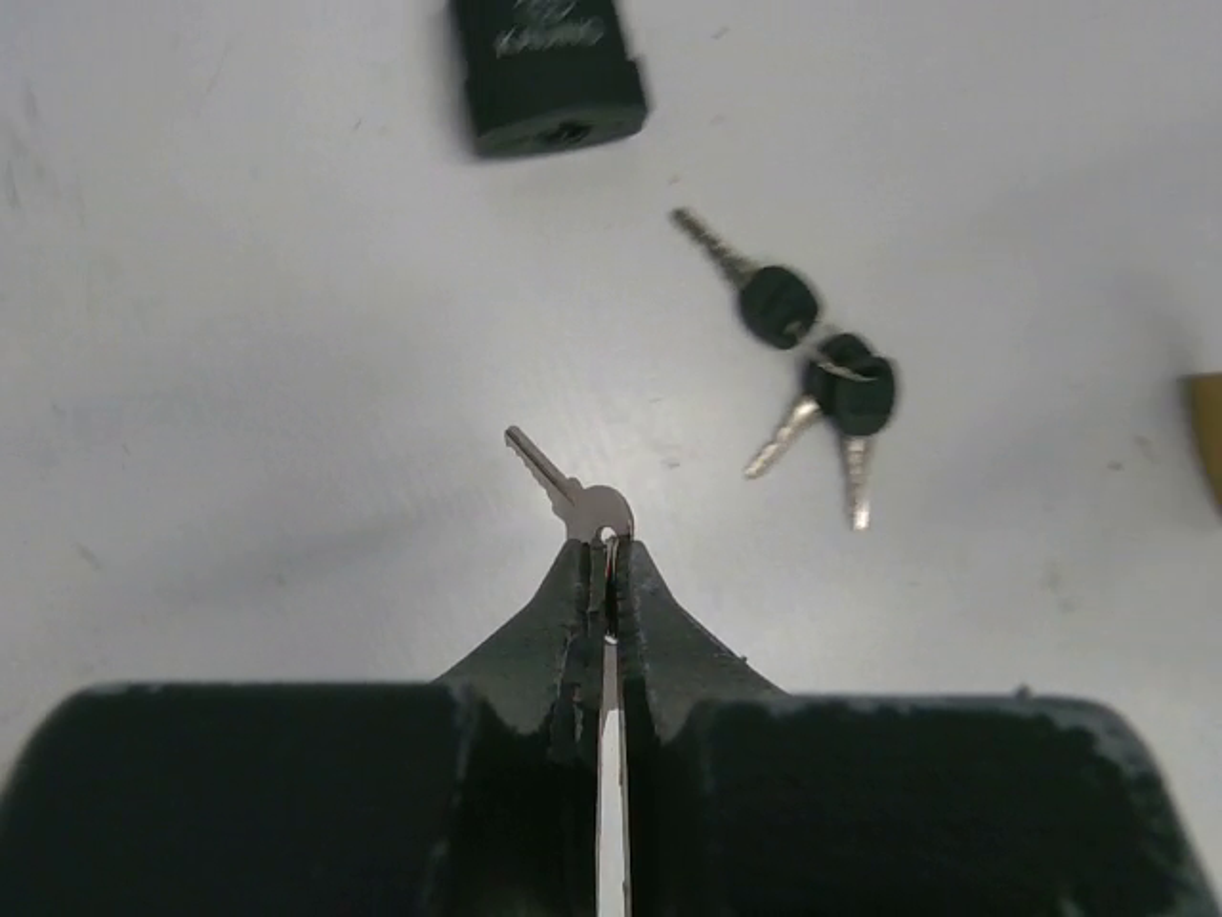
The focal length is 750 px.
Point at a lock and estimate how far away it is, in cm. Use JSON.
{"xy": [554, 77], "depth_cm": 22.4}
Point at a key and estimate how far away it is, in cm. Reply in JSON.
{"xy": [778, 304], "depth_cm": 26.1}
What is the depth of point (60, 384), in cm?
22.0
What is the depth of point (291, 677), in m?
0.235
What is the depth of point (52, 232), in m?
0.219
